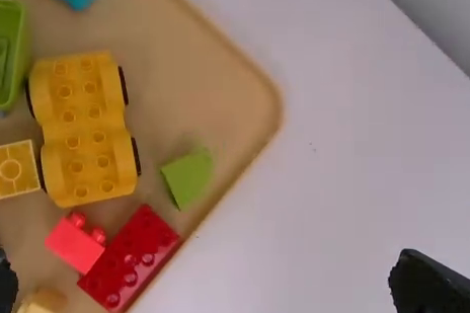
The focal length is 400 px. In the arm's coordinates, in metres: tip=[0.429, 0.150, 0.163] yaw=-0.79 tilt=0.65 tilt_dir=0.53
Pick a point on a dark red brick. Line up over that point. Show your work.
Dark red brick: pixel (130, 258)
Where the gripper would land: (152, 223)
Error right in the picture ≈ -0.013 m
Error up in the picture ≈ -0.022 m
Picture right, in the arm's axes = (cos(yaw), sin(yaw)) = (cos(-0.79), sin(-0.79)) = (0.704, -0.710)
Picture up, in the arm's axes = (-sin(yaw), cos(yaw)) = (0.710, 0.704)
Move = error right × picture right + error up × picture up = -0.013 × (0.704, -0.710) + (-0.022) × (0.710, 0.704) = (-0.025, -0.006) m
Target = tip + move = (0.429, 0.150) + (-0.025, -0.006) = (0.404, 0.144) m
Length of the move = √((-0.025)² + (-0.006)²) = 0.026 m
Lined up to begin with (within 0.02 m)? 0.026 ≥ 0.02, so no
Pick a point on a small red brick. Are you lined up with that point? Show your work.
Small red brick: pixel (77, 241)
Where the gripper would land: (152, 223)
Error right in the picture ≈ -0.045 m
Error up in the picture ≈ -0.009 m
Picture right, in the arm's axes = (cos(yaw), sin(yaw)) = (cos(-0.79), sin(-0.79)) = (0.704, -0.710)
Picture up, in the arm's axes = (-sin(yaw), cos(yaw)) = (0.710, 0.704)
Move = error right × picture right + error up × picture up = -0.045 × (0.704, -0.710) + (-0.009) × (0.710, 0.704) = (-0.038, 0.026) m
Target = tip + move = (0.429, 0.150) + (-0.038, 0.026) = (0.391, 0.176) m
Length of the move = √((-0.038)² + 0.026²) = 0.046 m
Lined up (within 0.02 m)? 0.046 ≥ 0.02, so no
